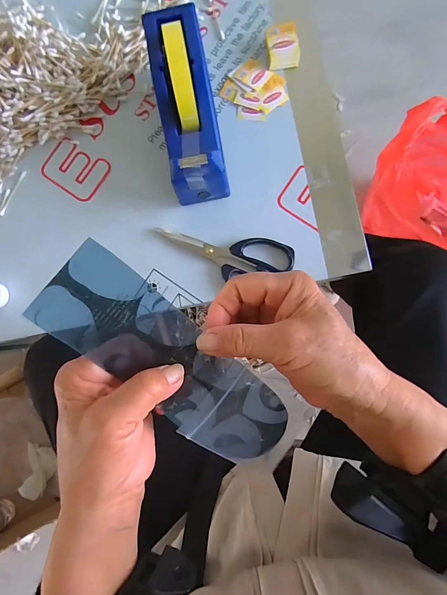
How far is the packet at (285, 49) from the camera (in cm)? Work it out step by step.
Endpoints: (283, 23), (283, 70)
Actual span ≈ 6.5 cm
Span in the image = 70 - 23 = 47 px
Focal length ≈ 320 px
Distance = focal length · actual span / span in the image = 320 · 6.5 / 47 = 44.3 cm
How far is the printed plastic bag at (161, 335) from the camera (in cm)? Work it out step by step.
Endpoints: (55, 274), (278, 441)
Actual span ≈ 18.8 cm
Span in the image = √((278 - 55)² + (441 - 274)²) = 279 px
Distance = focal length · actual span / span in the image = 320 · 18.8 / 279 = 21.6 cm
